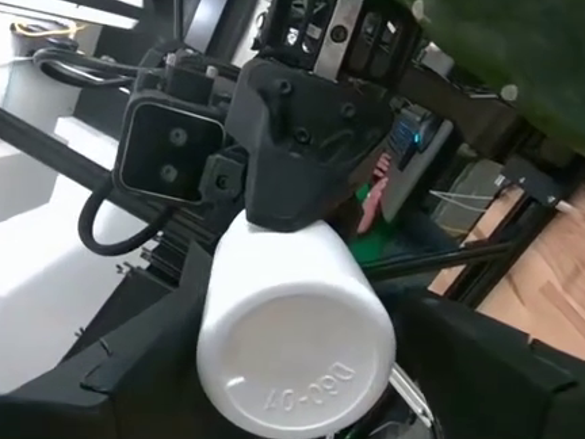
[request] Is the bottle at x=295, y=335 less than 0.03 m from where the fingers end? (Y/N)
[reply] Y.
